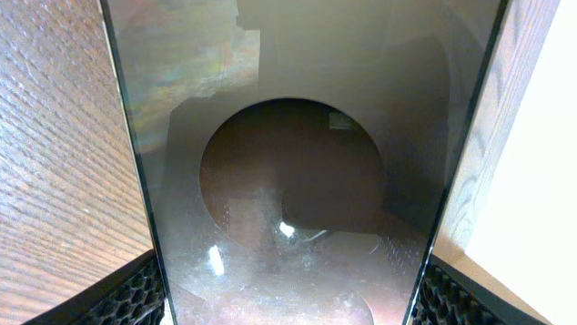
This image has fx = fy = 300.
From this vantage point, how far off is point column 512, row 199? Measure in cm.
It's 57.1 centimetres away.
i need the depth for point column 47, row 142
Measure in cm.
It's roughly 12.1 centimetres from the lens.
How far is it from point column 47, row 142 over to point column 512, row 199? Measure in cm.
They're about 70.8 centimetres apart.
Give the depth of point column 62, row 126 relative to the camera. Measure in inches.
About 4.8 inches from the camera.
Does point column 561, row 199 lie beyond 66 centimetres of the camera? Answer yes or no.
no
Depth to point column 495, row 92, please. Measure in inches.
Close to 13.4 inches.
